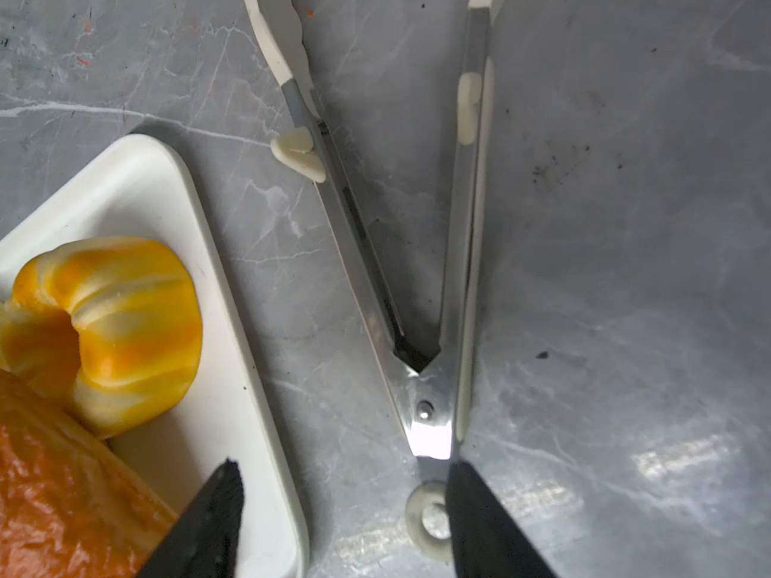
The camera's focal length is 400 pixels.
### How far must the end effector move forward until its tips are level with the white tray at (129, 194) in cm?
Roughly 14.6 cm

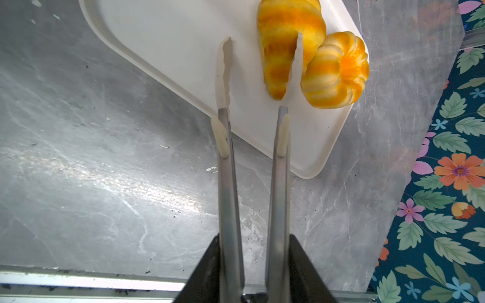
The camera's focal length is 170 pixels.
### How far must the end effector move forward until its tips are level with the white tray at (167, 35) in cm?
Roughly 12.1 cm

